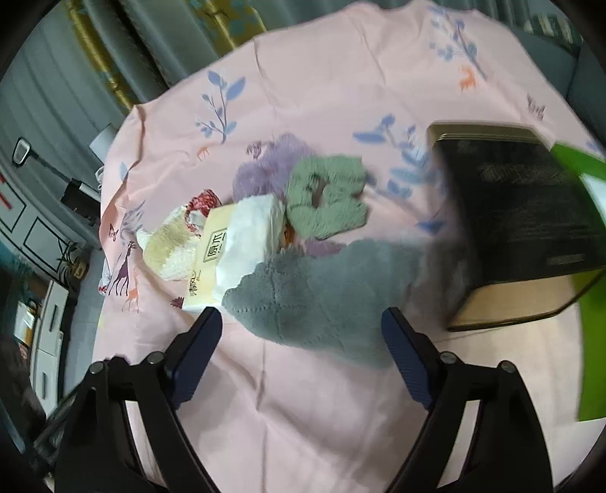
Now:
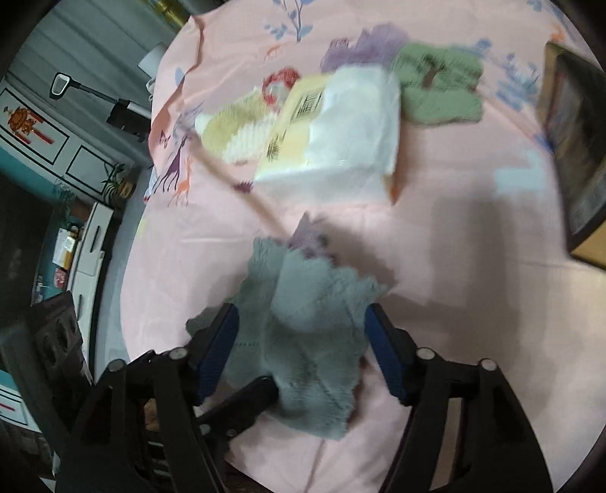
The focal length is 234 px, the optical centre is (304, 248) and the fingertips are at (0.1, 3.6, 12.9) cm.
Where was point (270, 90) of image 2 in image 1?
[190, 220]
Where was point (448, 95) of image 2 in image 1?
[333, 209]
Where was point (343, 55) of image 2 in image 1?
[251, 173]
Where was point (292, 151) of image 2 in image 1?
[205, 291]
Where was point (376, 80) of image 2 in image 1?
[266, 215]
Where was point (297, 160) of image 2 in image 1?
[209, 298]
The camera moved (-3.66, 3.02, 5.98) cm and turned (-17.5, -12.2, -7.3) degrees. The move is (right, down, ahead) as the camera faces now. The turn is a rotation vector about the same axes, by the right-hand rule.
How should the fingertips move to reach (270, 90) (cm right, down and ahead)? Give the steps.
Match in image 1: (190, 220)
Lens distortion: too large to triangulate
Depth by eye ≈ 18.7 cm
Right of the camera ≈ -3.3 cm
Down from the camera ≈ -15.2 cm
Offset = (right, down, depth) − fingertips = (-3.3, -15.2, 18.7) − (0.1, 3.6, 12.9) = (-3.4, -18.8, 5.8) cm
Between the fingers? no
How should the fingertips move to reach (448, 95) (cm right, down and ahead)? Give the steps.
Match in image 1: (333, 209)
Lens distortion: too large to triangulate
Depth by eye ≈ 13.3 cm
Right of the camera ≈ 11.9 cm
Down from the camera ≈ -12.5 cm
Offset = (right, down, depth) − fingertips = (11.9, -12.5, 13.3) − (0.1, 3.6, 12.9) = (11.8, -16.1, 0.4) cm
Between the fingers? no
